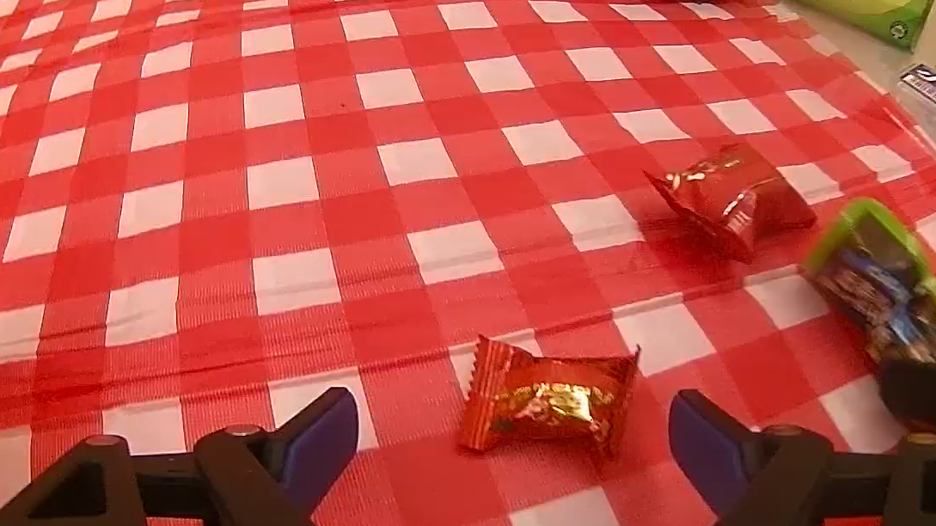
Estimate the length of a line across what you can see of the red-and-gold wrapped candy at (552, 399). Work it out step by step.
Real size ≈ 4.5 cm
Edges: (468, 393), (628, 405)
Size in the image = sqrt((628 - 468)^2 + (405 - 393)^2) = 160 px
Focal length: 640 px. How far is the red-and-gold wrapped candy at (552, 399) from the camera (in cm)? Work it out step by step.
Distance = focal length * real size / size in the image = 640 * 4.5 / 160 = 18.0 cm
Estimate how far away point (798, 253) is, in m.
0.236
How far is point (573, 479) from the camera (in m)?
0.167
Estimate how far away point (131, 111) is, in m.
0.262
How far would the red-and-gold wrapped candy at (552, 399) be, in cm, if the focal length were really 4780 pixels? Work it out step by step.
Distance = focal length * real size / size in the image = 4780 * 4.5 / 160 = 134.4 cm
